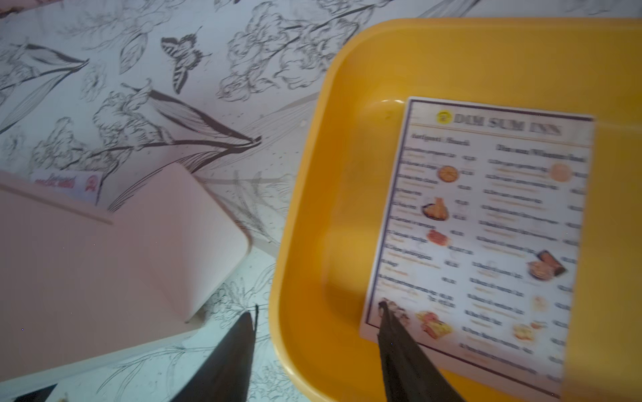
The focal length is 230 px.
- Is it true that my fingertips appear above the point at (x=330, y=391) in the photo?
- yes
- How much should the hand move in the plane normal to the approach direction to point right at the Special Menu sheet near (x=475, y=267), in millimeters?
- right: 130 mm and down: 42 mm
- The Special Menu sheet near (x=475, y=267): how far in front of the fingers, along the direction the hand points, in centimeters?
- 7.9 cm
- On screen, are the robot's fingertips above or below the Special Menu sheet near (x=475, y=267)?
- below
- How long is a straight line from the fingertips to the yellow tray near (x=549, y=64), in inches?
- 8.9 in
